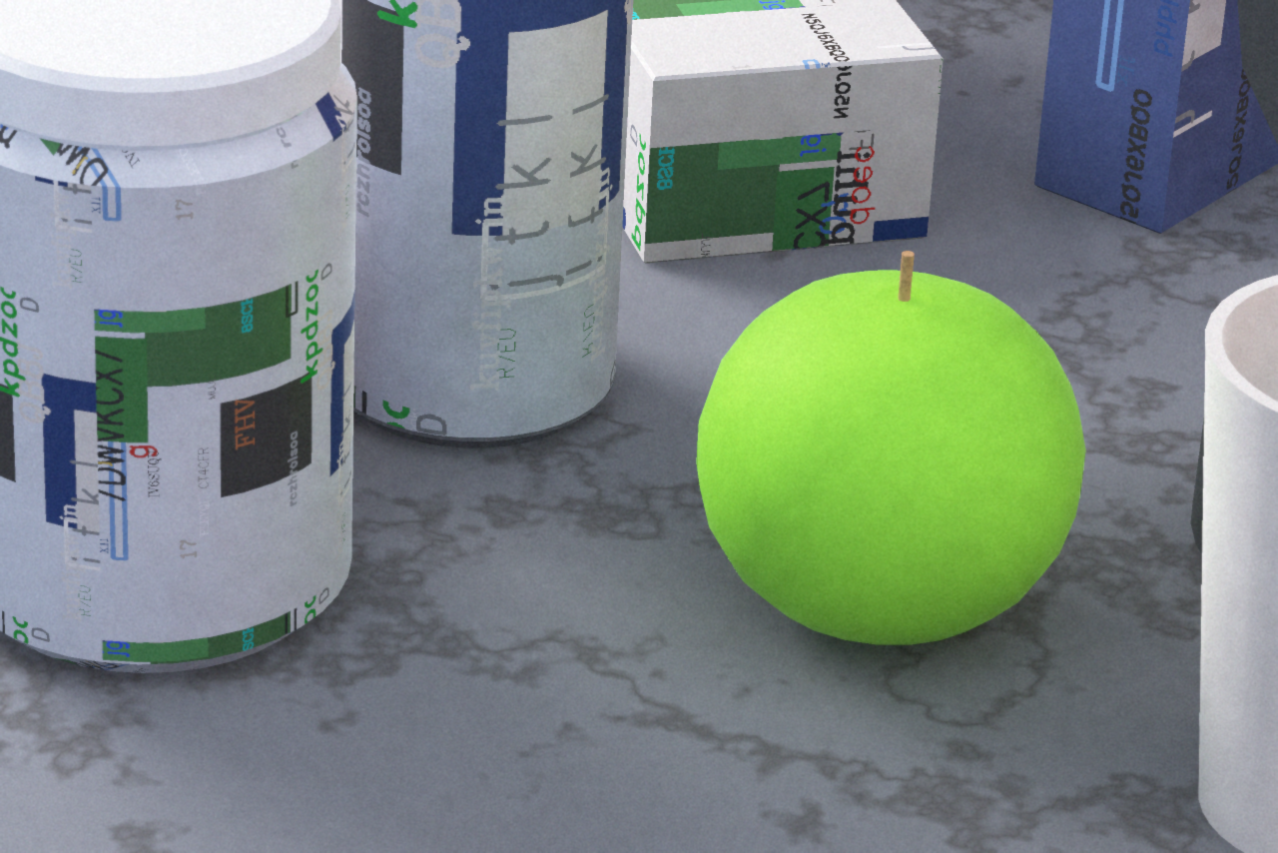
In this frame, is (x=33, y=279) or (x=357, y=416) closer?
(x=33, y=279)

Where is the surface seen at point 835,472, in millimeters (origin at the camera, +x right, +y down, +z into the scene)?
(38, 9, 791)

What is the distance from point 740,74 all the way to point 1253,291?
22.6 cm

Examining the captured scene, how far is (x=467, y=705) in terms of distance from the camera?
31.78 inches

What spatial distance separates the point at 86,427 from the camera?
0.778 m

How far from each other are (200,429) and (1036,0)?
415 mm

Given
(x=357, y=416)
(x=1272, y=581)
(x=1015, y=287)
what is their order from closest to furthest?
(x=1272, y=581)
(x=357, y=416)
(x=1015, y=287)

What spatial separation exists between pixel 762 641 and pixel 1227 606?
0.117 m

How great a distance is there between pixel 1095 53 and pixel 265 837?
1.114ft

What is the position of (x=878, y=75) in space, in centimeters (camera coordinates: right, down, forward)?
(5.7, -8.4, 96.8)

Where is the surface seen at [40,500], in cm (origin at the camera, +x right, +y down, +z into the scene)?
(-11.7, 1.5, 79.0)

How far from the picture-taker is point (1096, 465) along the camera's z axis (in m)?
0.902

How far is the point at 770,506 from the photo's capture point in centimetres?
80.0

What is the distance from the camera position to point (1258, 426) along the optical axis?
72.4 cm

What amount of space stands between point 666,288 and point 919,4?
0.188m

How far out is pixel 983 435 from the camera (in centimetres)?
79.2

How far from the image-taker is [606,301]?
0.895 m

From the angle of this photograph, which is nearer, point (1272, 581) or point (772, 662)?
point (1272, 581)

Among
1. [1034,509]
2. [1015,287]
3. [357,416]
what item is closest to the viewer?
[1034,509]

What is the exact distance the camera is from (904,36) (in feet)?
3.211

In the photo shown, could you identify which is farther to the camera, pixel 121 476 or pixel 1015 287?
pixel 1015 287

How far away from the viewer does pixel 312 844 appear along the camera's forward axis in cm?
76.4

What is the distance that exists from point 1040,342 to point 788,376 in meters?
0.056
